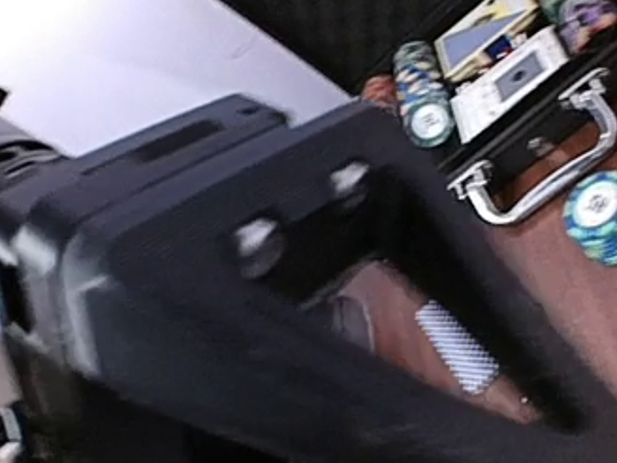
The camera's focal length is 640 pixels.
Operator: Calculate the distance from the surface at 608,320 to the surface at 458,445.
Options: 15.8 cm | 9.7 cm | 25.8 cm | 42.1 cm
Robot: 25.8 cm
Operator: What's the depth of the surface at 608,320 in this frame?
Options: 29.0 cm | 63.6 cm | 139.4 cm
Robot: 29.0 cm
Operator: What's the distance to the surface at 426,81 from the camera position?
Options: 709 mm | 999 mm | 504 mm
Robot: 504 mm
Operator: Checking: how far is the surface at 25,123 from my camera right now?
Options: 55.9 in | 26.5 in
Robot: 26.5 in
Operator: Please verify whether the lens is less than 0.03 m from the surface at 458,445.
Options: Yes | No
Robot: No
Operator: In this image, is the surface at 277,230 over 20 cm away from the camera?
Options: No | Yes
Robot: No
